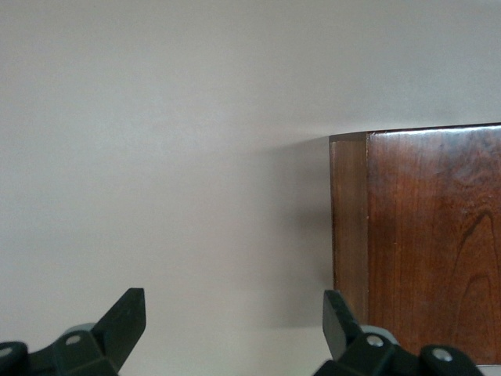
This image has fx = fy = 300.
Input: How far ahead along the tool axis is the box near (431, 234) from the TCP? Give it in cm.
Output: Around 24.7 cm
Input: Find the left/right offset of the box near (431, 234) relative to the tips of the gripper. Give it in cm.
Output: 25.4 cm to the right
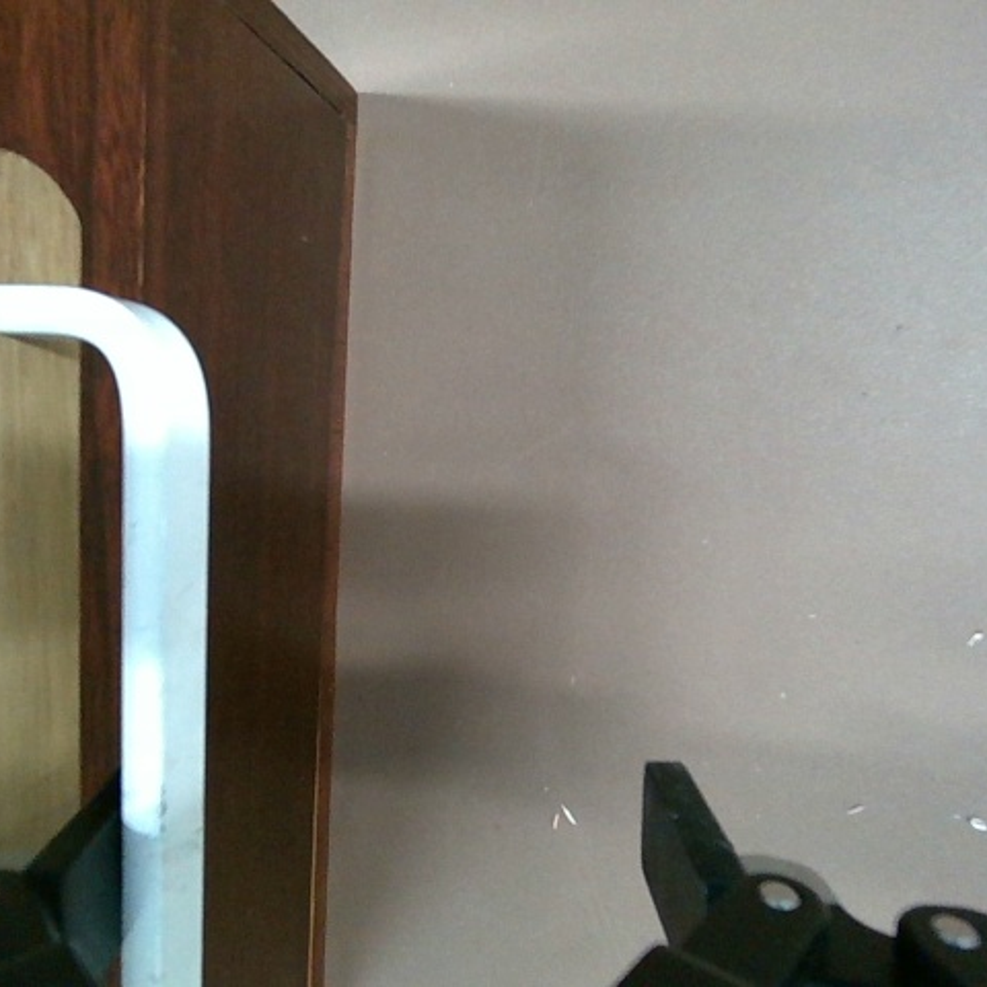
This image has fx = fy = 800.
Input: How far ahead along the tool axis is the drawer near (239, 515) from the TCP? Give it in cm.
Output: Around 5.2 cm
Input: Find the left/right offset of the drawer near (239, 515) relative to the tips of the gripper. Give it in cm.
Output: 4.8 cm to the left
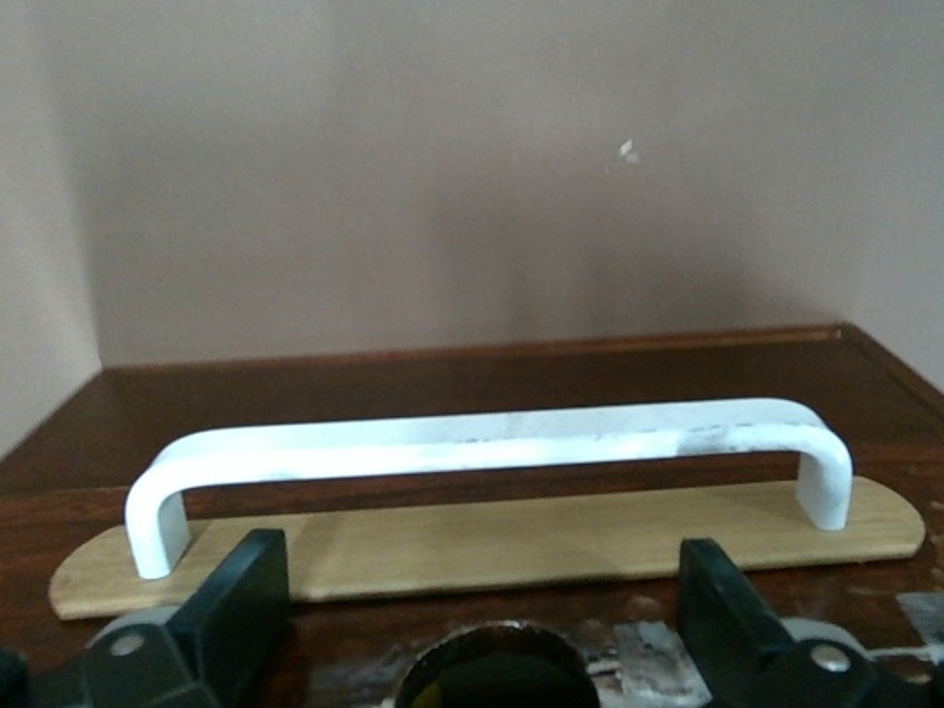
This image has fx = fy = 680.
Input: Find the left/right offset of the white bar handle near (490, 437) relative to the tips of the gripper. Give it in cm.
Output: 0.2 cm to the right
